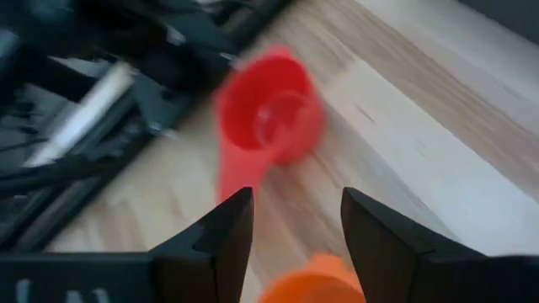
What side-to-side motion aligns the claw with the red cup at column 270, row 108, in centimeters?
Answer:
1 cm to the left, more or less.
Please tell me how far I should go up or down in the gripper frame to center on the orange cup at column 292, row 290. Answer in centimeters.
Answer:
It's 8 cm down in the gripper's frame.
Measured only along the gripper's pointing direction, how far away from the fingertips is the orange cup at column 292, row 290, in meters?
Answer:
Approximately 0.03 m.
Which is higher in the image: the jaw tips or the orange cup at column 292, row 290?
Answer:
In the image, the jaw tips appear higher than the orange cup at column 292, row 290.
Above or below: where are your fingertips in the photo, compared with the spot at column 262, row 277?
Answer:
In the photo, the fingertips are above the spot at column 262, row 277.
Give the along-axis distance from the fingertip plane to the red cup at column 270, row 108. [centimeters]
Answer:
Looks like 15 cm.
